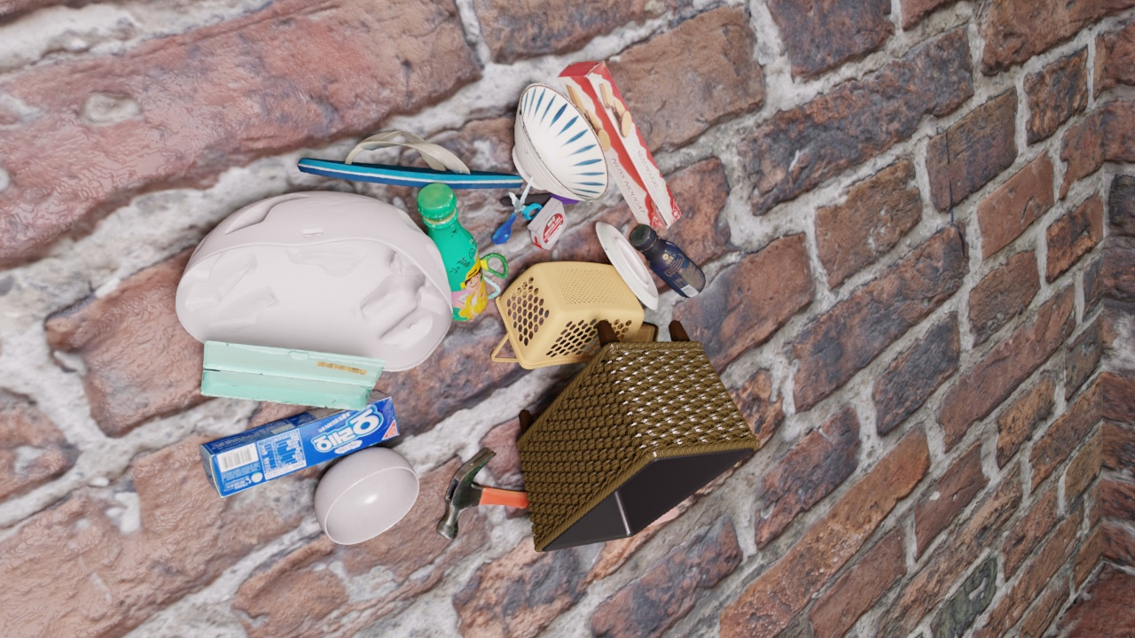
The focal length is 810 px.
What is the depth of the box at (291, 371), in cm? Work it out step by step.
Edges: (202, 368), (375, 385)
True size across the view ≈ 19.5 cm
Apparent size = sqrt((375 - 202)^2 + (385 - 368)^2) = 174 px
Distance from the camera = focal length * true size / apparent size = 810 * 19.5 / 174 = 90.8 cm
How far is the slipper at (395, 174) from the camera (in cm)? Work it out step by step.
Edges: (298, 160), (522, 183)
True size across the view ≈ 27.4 cm
Apparent size = sqrt((522 - 298)^2 + (183 - 160)^2) = 225 px
Distance from the camera = focal length * true size / apparent size = 810 * 27.4 / 225 = 98.6 cm
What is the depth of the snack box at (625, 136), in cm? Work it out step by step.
Edges: (576, 62), (666, 229)
True size across the view ≈ 27.9 cm
Apparent size = sqrt((666 - 576)^2 + (229 - 62)^2) = 190 px
Distance from the camera = focal length * true size / apparent size = 810 * 27.9 / 190 = 118.9 cm
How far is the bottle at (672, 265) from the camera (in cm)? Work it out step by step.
Edges: (633, 228), (701, 291)
True size across the view ≈ 14.9 cm
Apparent size = sqrt((701 - 633)^2 + (291 - 228)^2) = 93 px
Distance from the camera = focal length * true size / apparent size = 810 * 14.9 / 93 = 129.8 cm
